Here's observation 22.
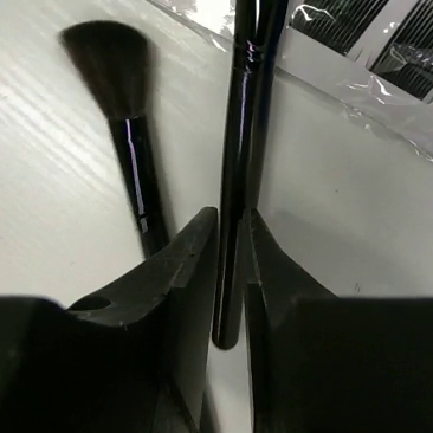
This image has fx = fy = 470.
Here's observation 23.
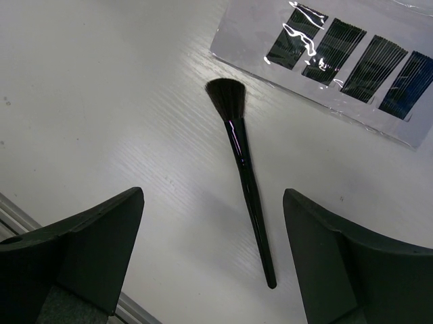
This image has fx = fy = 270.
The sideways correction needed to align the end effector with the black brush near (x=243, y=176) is 2.2 cm to the right.
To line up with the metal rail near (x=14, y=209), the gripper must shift left.
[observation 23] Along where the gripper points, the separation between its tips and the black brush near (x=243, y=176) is 4.4 cm.
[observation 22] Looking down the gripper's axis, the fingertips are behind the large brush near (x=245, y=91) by 3.1 cm.
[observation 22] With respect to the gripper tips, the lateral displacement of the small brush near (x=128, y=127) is 3.4 cm to the left.
